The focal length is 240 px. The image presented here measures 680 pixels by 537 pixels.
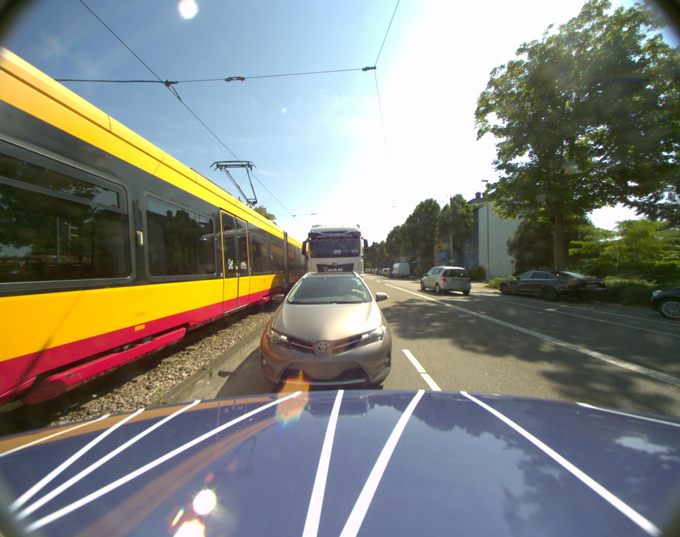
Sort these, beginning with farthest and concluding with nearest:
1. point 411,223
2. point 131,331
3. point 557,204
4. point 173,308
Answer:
point 411,223 → point 557,204 → point 173,308 → point 131,331

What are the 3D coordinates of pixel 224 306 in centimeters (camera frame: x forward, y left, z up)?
(549, 269, -82)

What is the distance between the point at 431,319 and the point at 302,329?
5.54 m

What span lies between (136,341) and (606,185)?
2271cm

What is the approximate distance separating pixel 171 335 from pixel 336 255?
704 cm

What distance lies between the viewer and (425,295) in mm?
13644

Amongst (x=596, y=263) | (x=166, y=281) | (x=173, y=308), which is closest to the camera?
(x=173, y=308)

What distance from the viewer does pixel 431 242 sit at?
4183cm

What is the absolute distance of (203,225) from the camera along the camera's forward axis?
4777 mm

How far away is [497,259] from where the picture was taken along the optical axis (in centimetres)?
3093

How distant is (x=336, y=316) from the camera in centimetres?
348

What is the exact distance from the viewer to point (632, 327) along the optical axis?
21.8 feet

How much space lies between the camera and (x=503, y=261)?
3090 cm

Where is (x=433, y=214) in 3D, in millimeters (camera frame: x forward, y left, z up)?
(39807, -15261, 9487)

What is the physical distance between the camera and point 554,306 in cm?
1045

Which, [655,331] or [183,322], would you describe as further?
[655,331]

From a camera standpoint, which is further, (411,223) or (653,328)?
(411,223)

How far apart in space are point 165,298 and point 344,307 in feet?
9.13

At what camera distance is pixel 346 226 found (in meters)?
11.6

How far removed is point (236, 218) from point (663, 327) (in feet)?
40.4

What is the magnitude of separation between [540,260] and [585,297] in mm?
11024

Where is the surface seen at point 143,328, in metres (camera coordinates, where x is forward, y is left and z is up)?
(3.29, 2.73, -0.78)

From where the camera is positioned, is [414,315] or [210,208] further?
[414,315]
